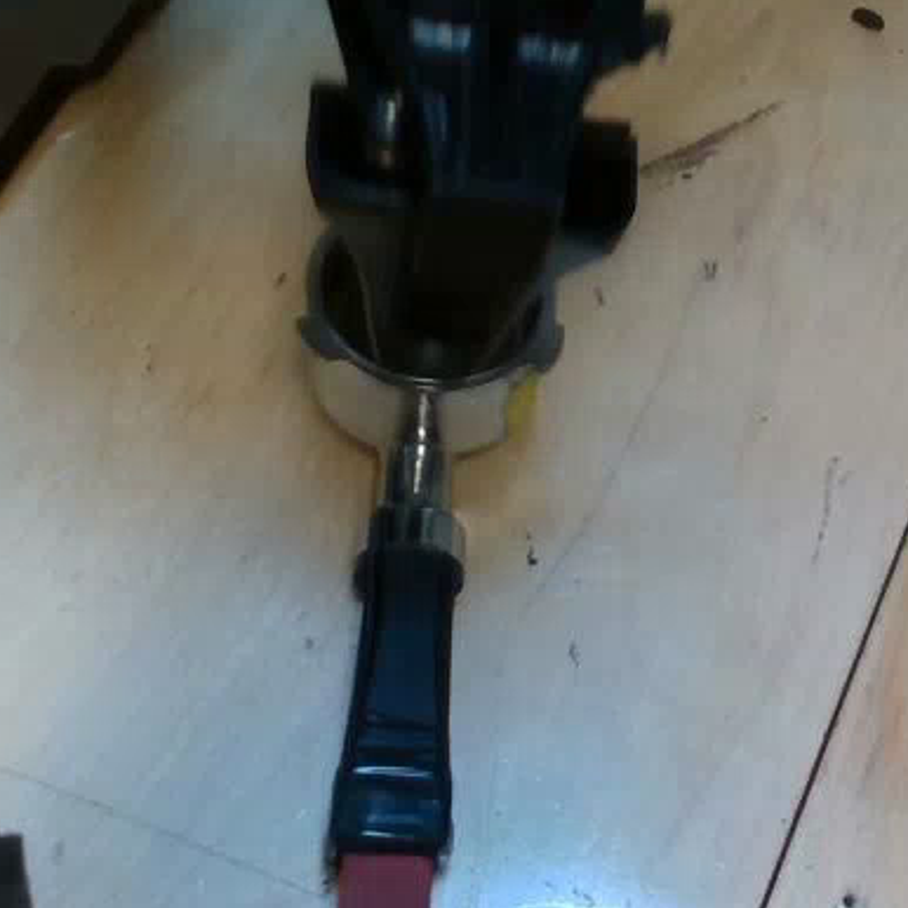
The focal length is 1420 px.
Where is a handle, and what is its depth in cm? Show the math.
Location: (391, 800)
Opposite edges: (389, 852), (404, 540)
Span in pixels = √((404 − 389)² + (852 − 540)²) = 312 px
Real span ≈ 7.1 cm
Depth = focal length × real span ÷ span in pixels = 1420 × 7.1 ÷ 312 = 32.3 cm
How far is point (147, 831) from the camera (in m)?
0.322
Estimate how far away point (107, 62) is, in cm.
41.0
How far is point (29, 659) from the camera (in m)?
0.338
